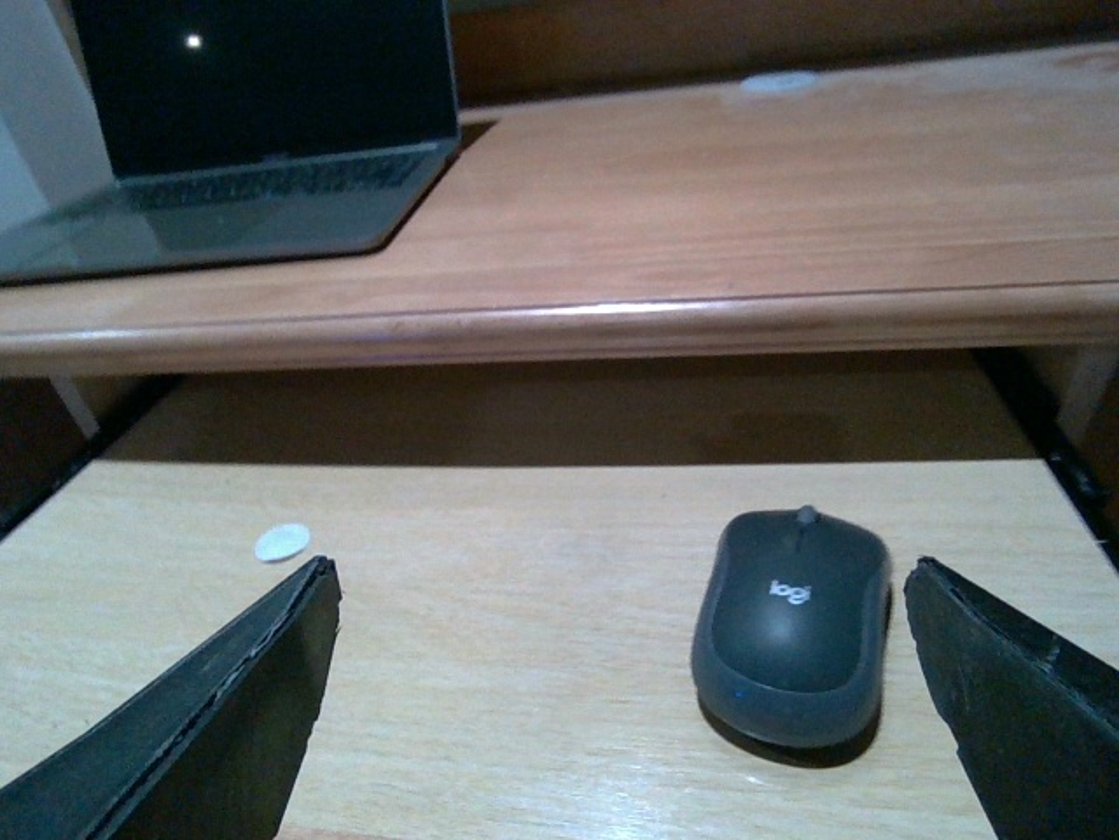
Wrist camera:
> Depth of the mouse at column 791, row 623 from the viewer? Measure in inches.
8.2 in
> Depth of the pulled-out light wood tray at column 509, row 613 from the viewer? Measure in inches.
10.7 in
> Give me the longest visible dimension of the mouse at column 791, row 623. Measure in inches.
3.1 in
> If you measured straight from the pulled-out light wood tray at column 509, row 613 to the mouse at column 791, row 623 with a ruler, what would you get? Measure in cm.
11.0 cm
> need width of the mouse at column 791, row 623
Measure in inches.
2.2 in
